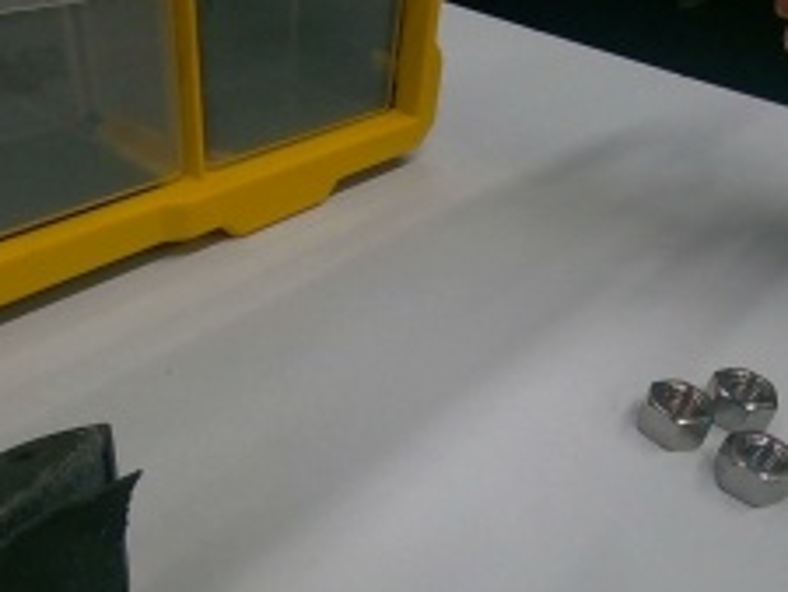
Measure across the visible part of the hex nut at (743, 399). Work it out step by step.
Actual size ~ 2.0 cm
Opposite edges: (712, 399), (775, 399)
Size in pixels = 775 - 712 = 63 px
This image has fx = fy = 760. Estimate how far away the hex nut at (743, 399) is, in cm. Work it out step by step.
Depth = focal length * actual size / size in pixels = 760 * 2.0 / 63 = 24.1 cm
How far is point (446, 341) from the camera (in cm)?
27.2
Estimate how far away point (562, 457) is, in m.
0.235
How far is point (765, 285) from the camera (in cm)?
33.4
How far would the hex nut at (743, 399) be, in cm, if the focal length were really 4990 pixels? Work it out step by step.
Depth = focal length * actual size / size in pixels = 4990 * 2.0 / 63 = 158.4 cm
